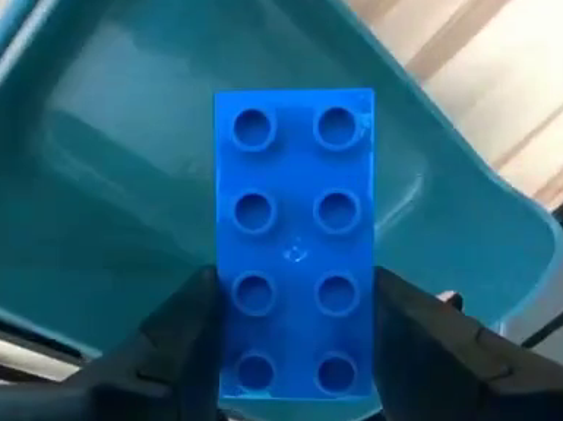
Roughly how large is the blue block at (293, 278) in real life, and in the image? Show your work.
Real size ≈ 6.0 cm
Endpoints: (293, 91), (293, 398)
Size in the image = 398 − 91 = 307 px
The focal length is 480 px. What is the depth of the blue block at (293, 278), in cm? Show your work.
Distance = focal length × real size ÷ size in the image = 480 × 6.0 ÷ 307 = 9.4 cm
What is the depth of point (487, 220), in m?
0.215
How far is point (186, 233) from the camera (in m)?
0.243
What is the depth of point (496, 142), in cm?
24.2
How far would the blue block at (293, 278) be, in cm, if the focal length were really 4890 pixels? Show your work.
Distance = focal length × real size ÷ size in the image = 4890 × 6.0 ÷ 307 = 95.6 cm
